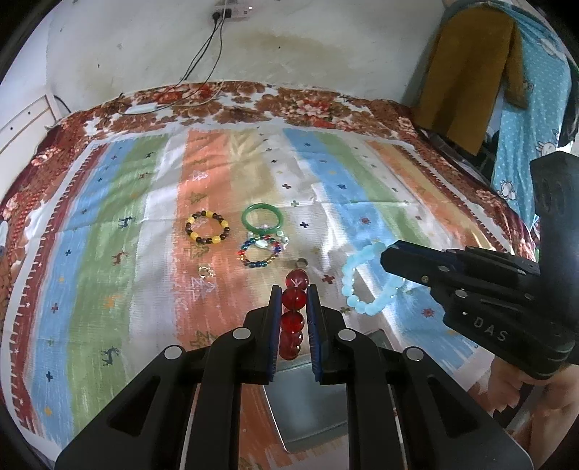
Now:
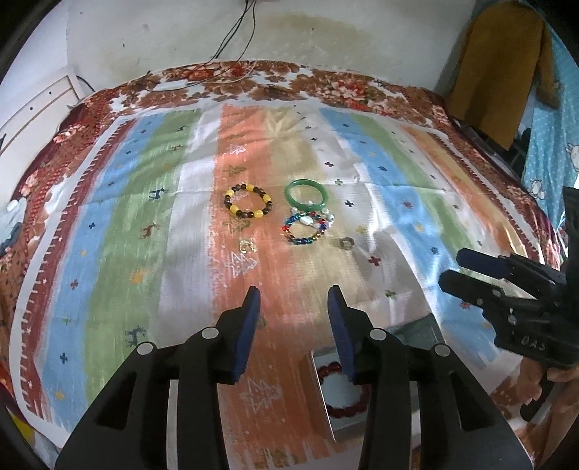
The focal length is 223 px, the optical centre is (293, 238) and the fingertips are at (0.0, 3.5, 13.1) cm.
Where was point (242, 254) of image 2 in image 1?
[201, 278]
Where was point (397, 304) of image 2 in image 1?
[352, 320]
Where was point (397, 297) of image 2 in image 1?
[351, 313]
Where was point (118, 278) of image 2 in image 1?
[93, 303]
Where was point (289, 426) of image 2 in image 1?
[250, 436]
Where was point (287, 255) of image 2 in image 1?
[242, 278]
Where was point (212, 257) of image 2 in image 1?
[175, 282]
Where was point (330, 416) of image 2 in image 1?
[281, 431]
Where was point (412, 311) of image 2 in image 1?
[367, 326]
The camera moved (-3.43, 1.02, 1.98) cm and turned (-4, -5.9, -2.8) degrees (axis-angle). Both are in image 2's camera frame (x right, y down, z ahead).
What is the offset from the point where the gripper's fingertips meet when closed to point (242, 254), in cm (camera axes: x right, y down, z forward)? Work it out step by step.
Same point in image 1: (201, 278)
Lens distortion: too large to triangulate
Estimated depth ~ 29.3 cm
Right of the camera ~ -6.9 cm
Down from the camera ~ 2.0 cm
From the fingertips = (right, down, depth) - fingertips = (-6.9, 2.0, 29.3) - (0.0, 3.5, 13.1) = (-6.9, -1.5, 16.2) cm
Between the fingers? no
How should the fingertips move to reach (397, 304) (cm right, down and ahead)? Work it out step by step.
Same point in image 1: (352, 320)
Lens distortion: too large to triangulate
Estimated depth ~ 27.2 cm
Right of the camera ~ 14.3 cm
Down from the camera ~ 9.0 cm
From the fingertips = (right, down, depth) - fingertips = (14.3, 9.0, 27.2) - (0.0, 3.5, 13.1) = (14.3, 5.5, 14.1) cm
Between the fingers? no
